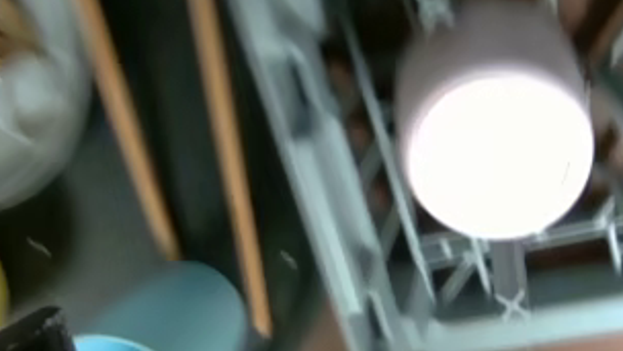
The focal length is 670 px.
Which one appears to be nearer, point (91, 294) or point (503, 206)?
point (503, 206)

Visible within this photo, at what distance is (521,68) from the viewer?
189 mm

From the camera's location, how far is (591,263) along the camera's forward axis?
12.34 inches

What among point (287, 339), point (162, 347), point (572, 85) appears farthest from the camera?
point (287, 339)

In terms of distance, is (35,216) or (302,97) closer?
(302,97)

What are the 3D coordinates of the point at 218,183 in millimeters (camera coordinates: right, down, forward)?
(-46, 3, 345)

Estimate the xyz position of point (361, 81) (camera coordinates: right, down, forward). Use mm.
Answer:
(23, -43, 296)

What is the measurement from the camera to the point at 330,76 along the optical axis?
30.1 cm

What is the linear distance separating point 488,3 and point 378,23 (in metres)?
0.057

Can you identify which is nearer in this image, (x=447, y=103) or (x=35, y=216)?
(x=447, y=103)

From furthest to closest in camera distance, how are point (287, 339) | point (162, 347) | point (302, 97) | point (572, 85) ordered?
point (287, 339), point (162, 347), point (302, 97), point (572, 85)

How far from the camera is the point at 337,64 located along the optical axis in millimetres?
298

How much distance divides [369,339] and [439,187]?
0.074 metres

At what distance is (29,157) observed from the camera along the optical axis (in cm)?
35.4

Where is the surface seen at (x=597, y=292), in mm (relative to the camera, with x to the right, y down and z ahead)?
(130, 53, 299)

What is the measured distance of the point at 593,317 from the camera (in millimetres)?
298

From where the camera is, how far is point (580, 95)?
19.2cm

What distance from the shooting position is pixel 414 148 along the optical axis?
0.668 ft

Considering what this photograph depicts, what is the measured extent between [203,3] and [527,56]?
0.521 feet

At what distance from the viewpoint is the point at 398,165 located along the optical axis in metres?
0.311

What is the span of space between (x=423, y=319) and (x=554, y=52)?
15.5 centimetres

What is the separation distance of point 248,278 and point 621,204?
0.186 m
